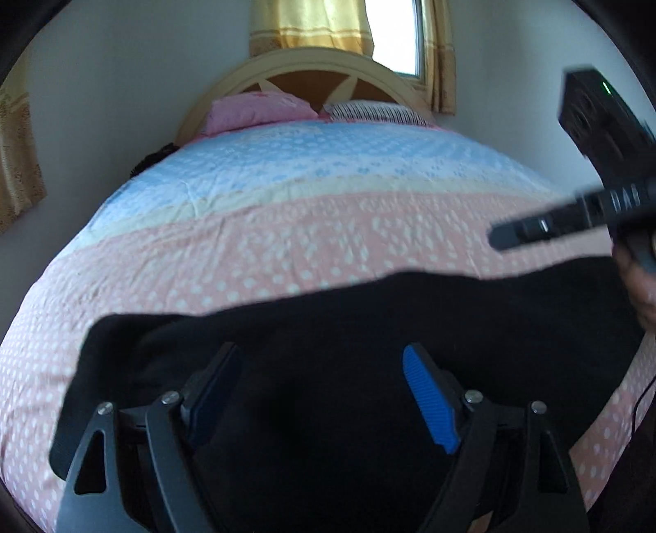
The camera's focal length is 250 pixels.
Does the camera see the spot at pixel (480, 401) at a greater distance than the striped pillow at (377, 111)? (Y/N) N
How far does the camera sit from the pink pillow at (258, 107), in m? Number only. 1.052
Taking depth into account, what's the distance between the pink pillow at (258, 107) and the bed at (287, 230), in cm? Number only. 118.7
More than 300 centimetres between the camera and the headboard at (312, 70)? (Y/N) N
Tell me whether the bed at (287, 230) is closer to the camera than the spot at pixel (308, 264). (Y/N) N
